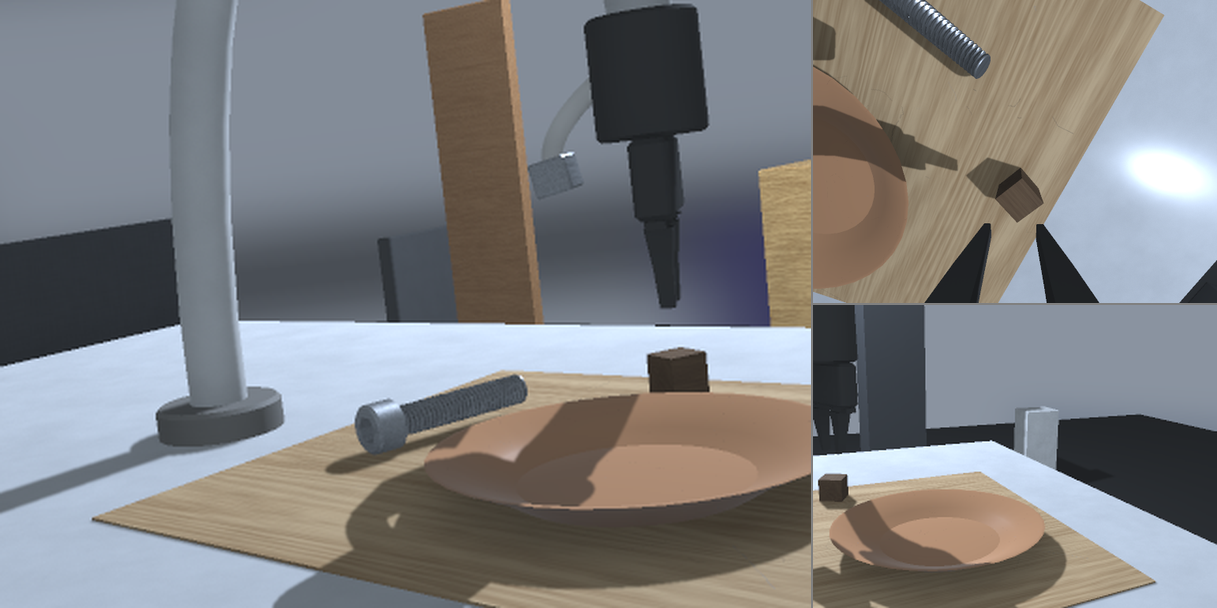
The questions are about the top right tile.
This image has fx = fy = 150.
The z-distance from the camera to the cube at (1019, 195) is 12.0cm.
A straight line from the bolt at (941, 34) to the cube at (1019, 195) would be 12.6cm long.
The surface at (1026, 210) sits 12.3cm from the camera.
